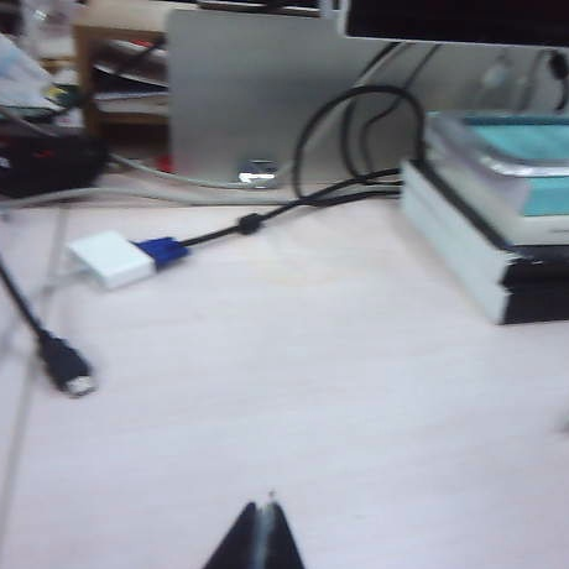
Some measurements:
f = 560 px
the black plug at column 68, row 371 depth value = 0.32 m
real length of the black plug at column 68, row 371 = 0.04 m
